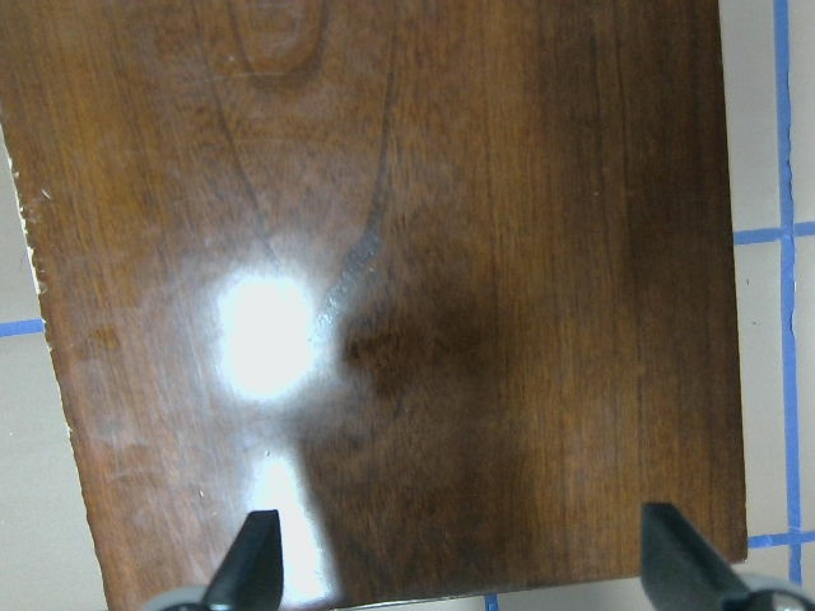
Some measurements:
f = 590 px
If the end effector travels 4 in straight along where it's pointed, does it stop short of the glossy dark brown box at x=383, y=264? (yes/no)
no
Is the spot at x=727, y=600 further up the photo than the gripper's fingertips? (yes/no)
no
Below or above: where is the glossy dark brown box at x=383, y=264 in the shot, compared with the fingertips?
above
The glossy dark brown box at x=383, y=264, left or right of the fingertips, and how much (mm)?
23 mm left
